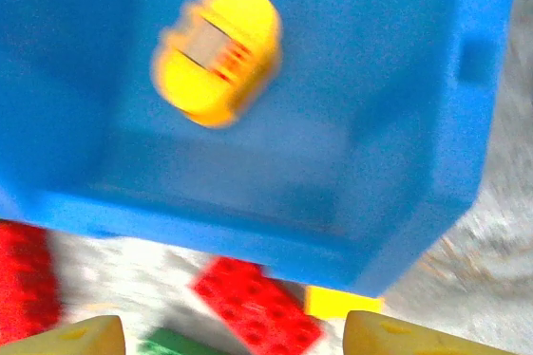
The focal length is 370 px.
(1) How far does the red lego seen at (259, 311) extend at its longest?
(1) 0.11 metres
(2) 0.06 metres
Solution: 2
(2) Is the breadth of the red lego seen at (259, 311) smaller than 0.02 metres?
(1) No
(2) Yes
Solution: 1
(3) Estimate the distance between the camera and the red lego seen at (259, 311).
(1) 0.29 metres
(2) 0.18 metres
Solution: 2
